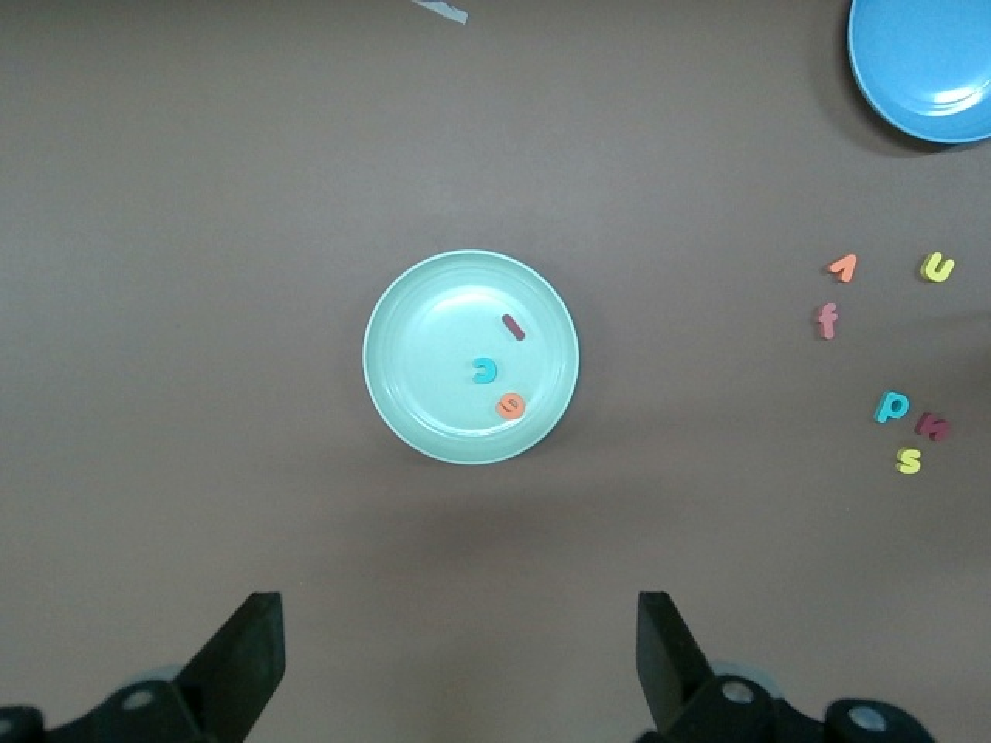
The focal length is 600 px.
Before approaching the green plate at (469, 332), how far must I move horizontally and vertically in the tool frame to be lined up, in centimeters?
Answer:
2 centimeters to the left, 7 centimeters up
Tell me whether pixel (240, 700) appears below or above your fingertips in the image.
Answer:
below
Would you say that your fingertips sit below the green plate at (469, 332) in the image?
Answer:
yes
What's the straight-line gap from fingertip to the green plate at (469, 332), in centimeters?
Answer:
41 centimeters
